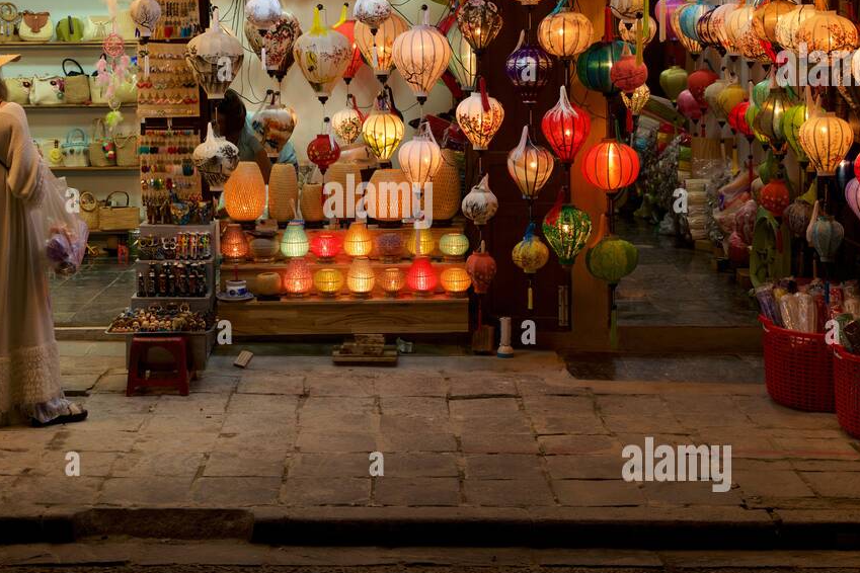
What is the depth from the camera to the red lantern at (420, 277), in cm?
896.1
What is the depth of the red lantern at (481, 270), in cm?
852.3
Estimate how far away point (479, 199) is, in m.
8.297
